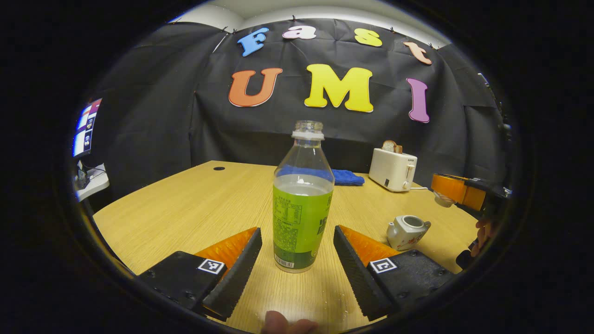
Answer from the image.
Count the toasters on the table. There is one toaster.
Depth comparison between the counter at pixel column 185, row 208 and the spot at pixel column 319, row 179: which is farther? the counter at pixel column 185, row 208
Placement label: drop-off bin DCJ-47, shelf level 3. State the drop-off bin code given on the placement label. The drop-off bin code is DCJ-47.
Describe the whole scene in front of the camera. A clear bottle with a green label stands on a light wooden table between two black and orange gripper fingers. Behind it are a blue cloth, a white toaster and a small light-coloured cup-like item lying on the table. Colourful letters hang on a black curtain at the back.
